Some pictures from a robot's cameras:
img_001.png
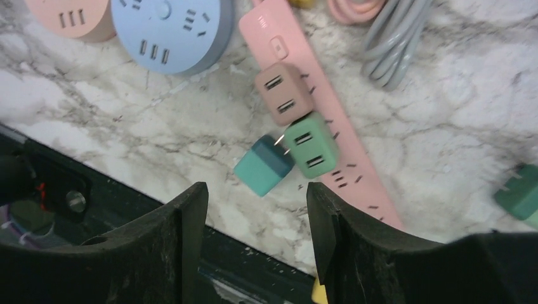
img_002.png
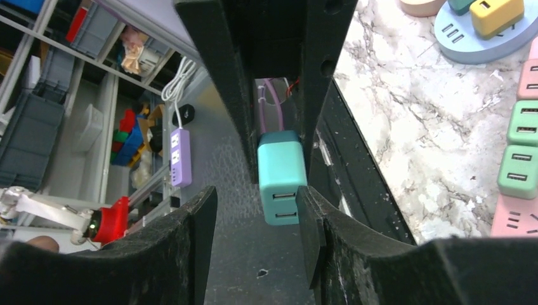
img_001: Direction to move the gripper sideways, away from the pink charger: right.
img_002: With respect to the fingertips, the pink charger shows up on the right side of the frame.
